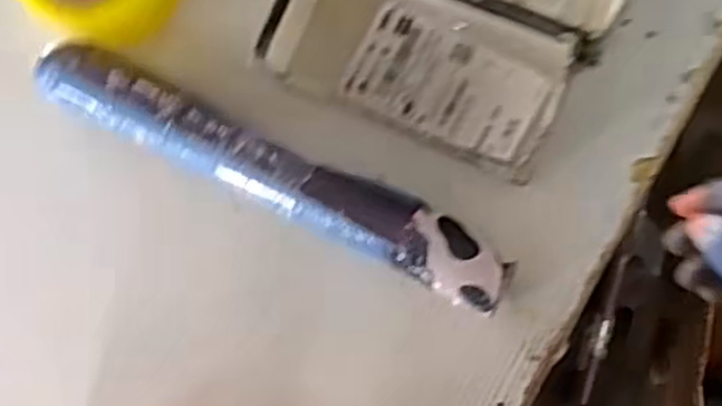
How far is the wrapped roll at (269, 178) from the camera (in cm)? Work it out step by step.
Edge pixels: (46, 52), (504, 286)
Actual size ≈ 38.3 cm
Apparent size = sqrt((504 - 46)^2 + (286 - 52)^2) = 514 px
Focal length ≈ 810 px
Depth = focal length * actual size / apparent size = 810 * 38.3 / 514 = 60.4 cm
